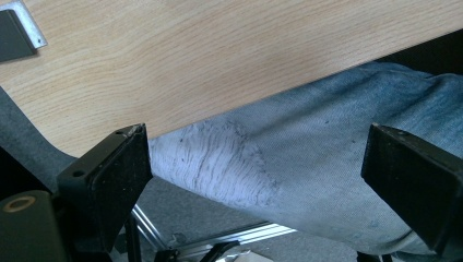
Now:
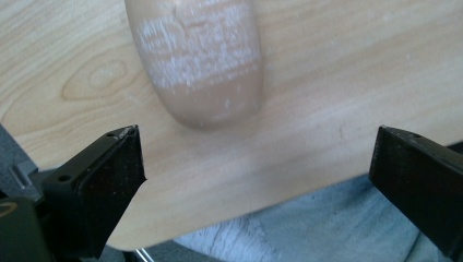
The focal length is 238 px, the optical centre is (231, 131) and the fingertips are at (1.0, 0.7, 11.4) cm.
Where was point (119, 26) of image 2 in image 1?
out of view
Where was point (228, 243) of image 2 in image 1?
[217, 174]
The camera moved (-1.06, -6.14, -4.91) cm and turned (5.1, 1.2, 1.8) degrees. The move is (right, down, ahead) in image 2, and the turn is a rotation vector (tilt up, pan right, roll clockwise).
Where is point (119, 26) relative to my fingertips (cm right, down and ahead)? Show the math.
Same point in image 1: out of view, so can't triangulate
Depth ≈ 12.4 cm
Right of the camera = (x − centre x) × depth / focal length = (119 − 231) × 12.4 / 238 = -5.8 cm
Down from the camera = (y − centre y) × depth / focal length = (26 − 131) × 12.4 / 238 = -5.5 cm
From the fingertips = (right, down, depth) − fingertips = (-5.8, -5.5, 12.4) − (1.0, 0.7, 11.4) = (-6.8, -6.2, 1.0) cm
Between the fingers? no
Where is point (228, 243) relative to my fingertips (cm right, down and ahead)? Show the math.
Same point in image 1: (217, 174)
Lens distortion: small
Without the rotation = (217, 174) rotated by (-5.1, -1.2, -1.8) degrees = (213, 197)
Shift in y = 197 − 243 = -46 px
Pixels from centre = 197 − 131 = 66 px
Depth = (focal length × move down − pixels from centre × move ahead) / shift = (238 × (-6.14) − 66 × (-4.91)) / (-46) = (-1461.32 − (-324.06)) / (-46) = -1137.26 / (-46) = 24.7 cm
Right of the camera = (x − centre x) × depth / focal length = (228 − 231) × 24.7 / 238 = -0.3 cm
Down from the camera = (y − centre y) × depth / focal length = (243 − 131) × 24.7 / 238 = 11.6 cm
From the fingertips = (right, down, depth) − fingertips = (-0.3, 11.6, 24.7) − (1.0, 0.7, 11.4) = (-1.3, 10.9, 13.3) cm
Between the fingers? no
